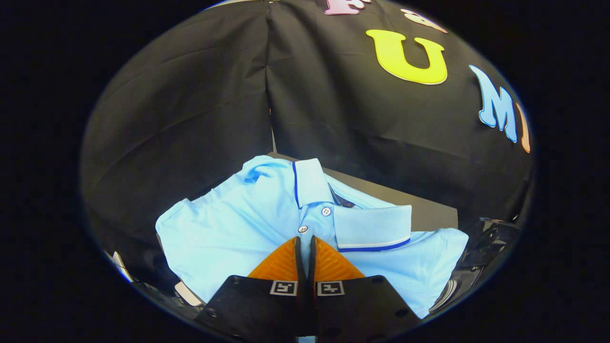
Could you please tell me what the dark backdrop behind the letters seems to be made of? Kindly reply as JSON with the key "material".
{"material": "fabric"}
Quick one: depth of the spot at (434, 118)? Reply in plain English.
Looks like 387 millimetres.
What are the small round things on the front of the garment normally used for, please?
Fastening the garment closed
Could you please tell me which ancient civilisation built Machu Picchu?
The Inca
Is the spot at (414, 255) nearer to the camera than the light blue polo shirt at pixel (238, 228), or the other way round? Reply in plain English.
the spot at (414, 255)
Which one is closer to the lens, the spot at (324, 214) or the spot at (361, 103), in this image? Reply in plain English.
the spot at (324, 214)
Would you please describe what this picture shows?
A gripper with orange fingertips is positioned over a light blue polo shirt, in front of a black cloth backdrop decorated with colourful letters.
